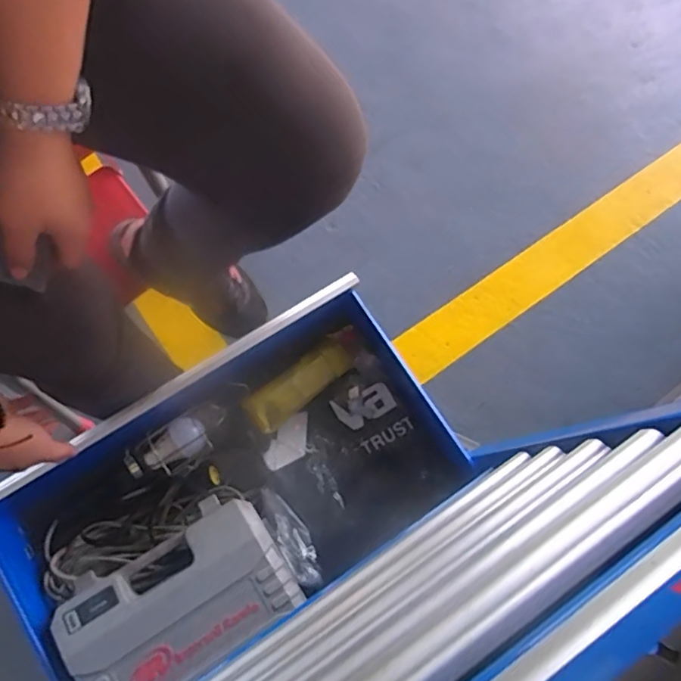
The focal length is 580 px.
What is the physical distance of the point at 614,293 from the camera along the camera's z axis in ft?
4.160

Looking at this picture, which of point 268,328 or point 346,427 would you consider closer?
point 268,328

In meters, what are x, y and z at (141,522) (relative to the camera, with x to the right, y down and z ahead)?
(-0.292, 0.266, 0.843)

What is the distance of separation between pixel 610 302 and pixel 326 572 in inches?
34.27

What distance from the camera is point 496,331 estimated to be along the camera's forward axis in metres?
1.228

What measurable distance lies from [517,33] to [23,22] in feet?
4.475

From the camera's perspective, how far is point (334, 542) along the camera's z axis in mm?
812

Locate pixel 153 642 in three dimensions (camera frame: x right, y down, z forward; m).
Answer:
(-0.230, 0.371, 0.709)

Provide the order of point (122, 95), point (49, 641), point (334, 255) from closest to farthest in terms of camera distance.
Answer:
point (122, 95) → point (49, 641) → point (334, 255)

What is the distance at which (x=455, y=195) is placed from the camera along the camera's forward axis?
1283 millimetres

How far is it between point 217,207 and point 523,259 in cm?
87.1

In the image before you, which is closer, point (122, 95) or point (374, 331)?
point (122, 95)

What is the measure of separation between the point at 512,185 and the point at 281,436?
79.9 cm

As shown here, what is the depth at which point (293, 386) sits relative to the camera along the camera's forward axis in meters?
0.854

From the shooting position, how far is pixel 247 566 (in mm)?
754

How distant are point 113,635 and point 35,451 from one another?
0.899 ft

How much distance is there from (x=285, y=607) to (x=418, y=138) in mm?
1013

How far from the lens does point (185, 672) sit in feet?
2.294

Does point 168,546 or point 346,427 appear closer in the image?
point 168,546

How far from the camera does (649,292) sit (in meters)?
1.262

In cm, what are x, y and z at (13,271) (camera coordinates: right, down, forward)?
(-26.9, -5.7, 47.4)

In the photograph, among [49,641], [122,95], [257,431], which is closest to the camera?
[122,95]

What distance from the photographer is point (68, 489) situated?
33.11 inches
